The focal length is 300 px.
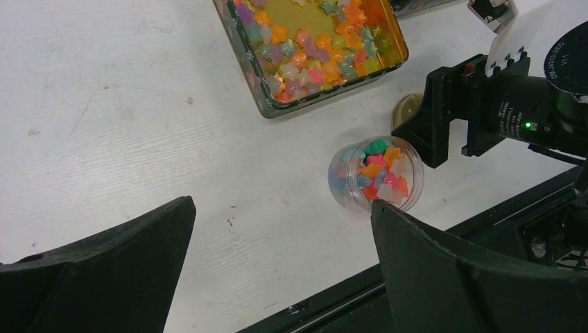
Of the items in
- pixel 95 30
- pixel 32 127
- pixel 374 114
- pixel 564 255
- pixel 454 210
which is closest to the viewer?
pixel 32 127

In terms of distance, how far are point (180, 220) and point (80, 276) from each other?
6.2 centimetres

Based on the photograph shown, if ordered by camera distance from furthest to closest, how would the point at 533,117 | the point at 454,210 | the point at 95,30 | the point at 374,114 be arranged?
the point at 454,210 > the point at 374,114 > the point at 95,30 > the point at 533,117

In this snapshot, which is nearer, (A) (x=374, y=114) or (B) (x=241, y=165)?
(B) (x=241, y=165)

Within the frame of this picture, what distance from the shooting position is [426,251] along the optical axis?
8.8 centimetres

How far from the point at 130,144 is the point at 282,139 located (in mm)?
152

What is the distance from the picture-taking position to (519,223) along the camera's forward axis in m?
0.43

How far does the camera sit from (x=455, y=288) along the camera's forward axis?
72 mm

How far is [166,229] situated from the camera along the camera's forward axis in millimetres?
116

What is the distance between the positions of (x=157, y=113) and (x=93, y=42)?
0.09 m

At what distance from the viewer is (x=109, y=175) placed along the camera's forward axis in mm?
277

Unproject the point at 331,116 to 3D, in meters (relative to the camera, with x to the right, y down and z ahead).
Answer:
(0.045, -0.063, 0.352)

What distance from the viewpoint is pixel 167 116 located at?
0.30 meters

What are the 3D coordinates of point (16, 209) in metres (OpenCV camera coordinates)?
(-0.236, 0.033, 0.254)

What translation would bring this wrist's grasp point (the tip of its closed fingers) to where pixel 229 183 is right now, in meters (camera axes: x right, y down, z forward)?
(-0.060, -0.003, 0.161)

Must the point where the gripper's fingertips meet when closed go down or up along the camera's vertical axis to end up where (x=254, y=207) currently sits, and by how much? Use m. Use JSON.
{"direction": "down", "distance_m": 0.022}

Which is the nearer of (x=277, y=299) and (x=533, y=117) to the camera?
(x=533, y=117)

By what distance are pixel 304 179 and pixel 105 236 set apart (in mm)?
255

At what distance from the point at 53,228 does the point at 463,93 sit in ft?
1.27

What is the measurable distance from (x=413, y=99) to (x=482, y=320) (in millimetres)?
359

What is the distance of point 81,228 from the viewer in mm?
267

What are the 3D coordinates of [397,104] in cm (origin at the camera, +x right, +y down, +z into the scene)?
(13.4, -8.4, 38.0)

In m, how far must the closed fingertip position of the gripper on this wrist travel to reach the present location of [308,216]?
0.19

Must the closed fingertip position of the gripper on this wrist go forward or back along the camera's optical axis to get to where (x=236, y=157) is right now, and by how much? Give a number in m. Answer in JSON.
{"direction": "forward", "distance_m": 0.165}

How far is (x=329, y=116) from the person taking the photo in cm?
35.1

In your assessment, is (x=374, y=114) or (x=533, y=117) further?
(x=374, y=114)

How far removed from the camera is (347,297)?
0.35m
